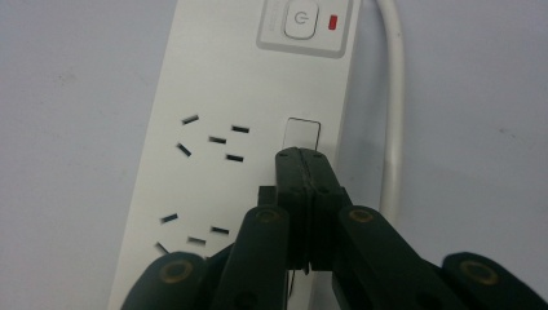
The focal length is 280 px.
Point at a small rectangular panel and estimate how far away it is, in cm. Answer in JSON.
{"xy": [301, 134], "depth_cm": 11.8}
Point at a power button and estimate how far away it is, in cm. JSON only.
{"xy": [300, 17], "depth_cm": 12.0}
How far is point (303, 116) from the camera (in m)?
0.120
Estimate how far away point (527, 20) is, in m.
0.134
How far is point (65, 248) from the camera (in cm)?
15.2
